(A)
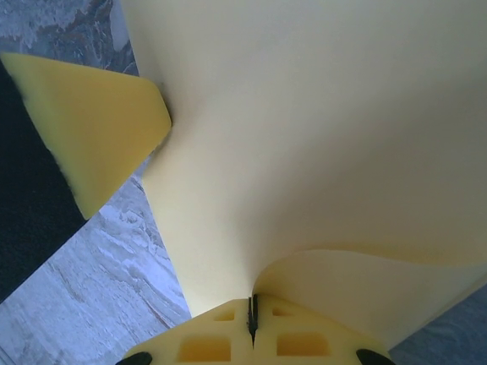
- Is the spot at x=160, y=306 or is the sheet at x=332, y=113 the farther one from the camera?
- The spot at x=160, y=306, by depth.
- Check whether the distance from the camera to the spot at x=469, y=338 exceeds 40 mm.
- Yes
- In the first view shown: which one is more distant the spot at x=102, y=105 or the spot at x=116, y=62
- The spot at x=116, y=62 is farther.
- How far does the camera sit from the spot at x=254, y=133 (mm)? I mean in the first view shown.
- Approximately 81 mm.
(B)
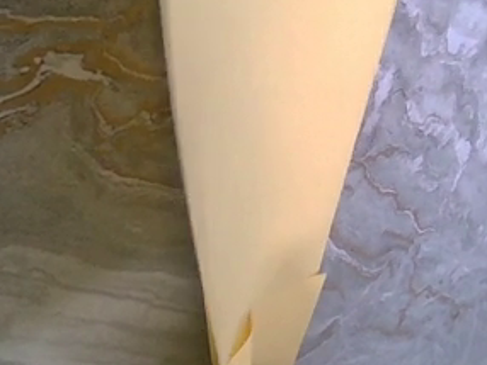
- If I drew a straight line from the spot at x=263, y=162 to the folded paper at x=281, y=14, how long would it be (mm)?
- Around 28 mm, point to point.
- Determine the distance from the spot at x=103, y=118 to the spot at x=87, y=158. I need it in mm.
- That's roughly 7 mm.
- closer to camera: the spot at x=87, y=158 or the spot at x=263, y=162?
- The spot at x=87, y=158 is closer to the camera.
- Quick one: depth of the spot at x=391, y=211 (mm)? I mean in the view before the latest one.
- 64 mm from the camera.
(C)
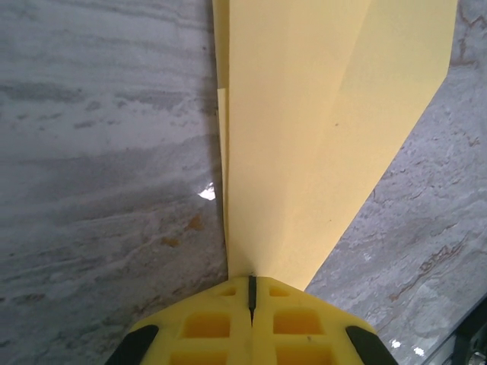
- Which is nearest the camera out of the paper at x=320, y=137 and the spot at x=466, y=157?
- The closer one is the paper at x=320, y=137.
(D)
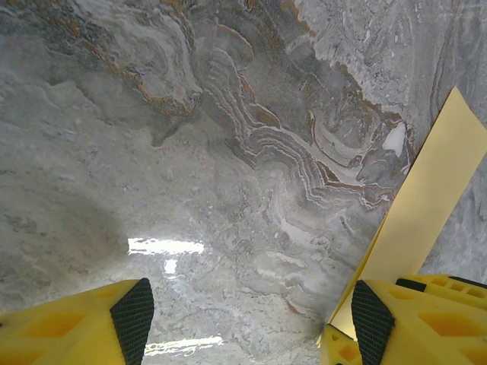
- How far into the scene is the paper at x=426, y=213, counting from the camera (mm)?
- 226 mm.
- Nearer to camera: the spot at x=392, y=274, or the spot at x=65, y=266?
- The spot at x=65, y=266, by the look of it.
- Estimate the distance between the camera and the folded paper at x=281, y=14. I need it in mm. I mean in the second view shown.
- 116 mm, roughly.
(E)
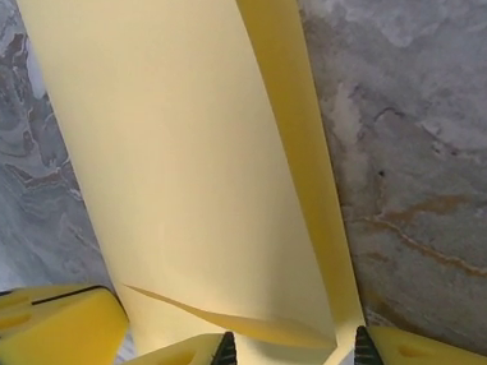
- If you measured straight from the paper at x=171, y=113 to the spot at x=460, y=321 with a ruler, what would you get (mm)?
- Looks like 68 mm.
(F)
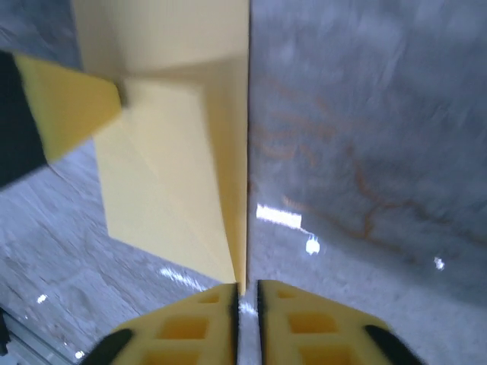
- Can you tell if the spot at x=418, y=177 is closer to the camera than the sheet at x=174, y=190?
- Yes
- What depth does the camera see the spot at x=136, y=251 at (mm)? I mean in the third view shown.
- I'd say 72 mm.
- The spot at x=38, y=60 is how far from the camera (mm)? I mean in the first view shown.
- It's roughly 65 mm from the lens.
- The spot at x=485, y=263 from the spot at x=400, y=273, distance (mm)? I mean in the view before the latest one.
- 15 mm or so.
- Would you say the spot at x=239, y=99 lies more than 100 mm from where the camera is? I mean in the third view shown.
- No
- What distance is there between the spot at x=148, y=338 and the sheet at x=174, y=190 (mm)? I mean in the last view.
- Best guess: 86 mm.
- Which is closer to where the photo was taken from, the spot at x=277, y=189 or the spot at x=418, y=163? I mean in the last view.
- The spot at x=418, y=163 sits closer.
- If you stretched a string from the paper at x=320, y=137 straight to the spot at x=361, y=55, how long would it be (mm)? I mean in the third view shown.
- Estimated: 28 mm.
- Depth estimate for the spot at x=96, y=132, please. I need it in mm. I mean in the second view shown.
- Approximately 99 mm.
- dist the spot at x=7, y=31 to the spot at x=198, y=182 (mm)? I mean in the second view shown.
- Around 45 mm, point to point.
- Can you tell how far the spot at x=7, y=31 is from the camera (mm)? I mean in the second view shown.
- The depth is 82 mm.
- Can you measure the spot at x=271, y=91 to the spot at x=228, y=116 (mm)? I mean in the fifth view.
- Close to 12 mm.
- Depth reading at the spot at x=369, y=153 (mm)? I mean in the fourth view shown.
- About 159 mm.
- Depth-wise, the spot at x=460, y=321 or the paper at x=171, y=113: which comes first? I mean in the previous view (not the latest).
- The spot at x=460, y=321 sits closer.
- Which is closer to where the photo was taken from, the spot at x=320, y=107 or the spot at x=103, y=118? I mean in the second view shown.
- I'd say the spot at x=103, y=118.
